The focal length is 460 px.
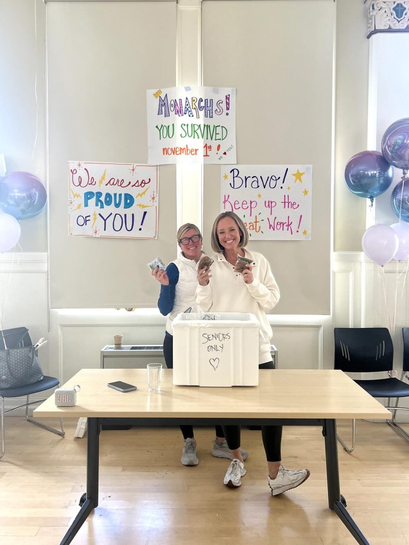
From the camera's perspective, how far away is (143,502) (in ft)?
8.33

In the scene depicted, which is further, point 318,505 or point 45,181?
point 45,181

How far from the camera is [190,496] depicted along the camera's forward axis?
259 cm

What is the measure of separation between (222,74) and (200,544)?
127 inches

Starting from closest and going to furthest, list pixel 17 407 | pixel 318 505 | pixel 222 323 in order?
pixel 222 323
pixel 318 505
pixel 17 407

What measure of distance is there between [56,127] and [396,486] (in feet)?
11.5

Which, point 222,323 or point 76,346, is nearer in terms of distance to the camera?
point 222,323

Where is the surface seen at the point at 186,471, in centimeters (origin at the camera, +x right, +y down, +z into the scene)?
(-11, 124, 289)

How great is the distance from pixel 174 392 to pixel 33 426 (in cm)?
208

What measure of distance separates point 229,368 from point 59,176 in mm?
2371

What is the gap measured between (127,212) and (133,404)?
81.8 inches

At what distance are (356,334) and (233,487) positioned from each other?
160 centimetres

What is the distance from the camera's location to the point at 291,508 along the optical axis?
8.08 feet

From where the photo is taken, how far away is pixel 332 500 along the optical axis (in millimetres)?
2434

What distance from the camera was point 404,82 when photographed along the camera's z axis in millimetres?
3591

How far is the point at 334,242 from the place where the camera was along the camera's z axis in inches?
150

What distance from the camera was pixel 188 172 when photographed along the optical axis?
3746mm

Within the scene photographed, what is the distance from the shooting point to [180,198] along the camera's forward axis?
148 inches

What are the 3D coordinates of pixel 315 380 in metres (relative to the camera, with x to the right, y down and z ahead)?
(0.55, 0.53, 2.27)

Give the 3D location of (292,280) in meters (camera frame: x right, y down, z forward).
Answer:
(0.72, 0.07, 3.73)

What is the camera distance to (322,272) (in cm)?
373

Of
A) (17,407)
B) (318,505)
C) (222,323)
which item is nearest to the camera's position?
(222,323)

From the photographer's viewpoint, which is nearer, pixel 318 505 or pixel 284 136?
pixel 318 505
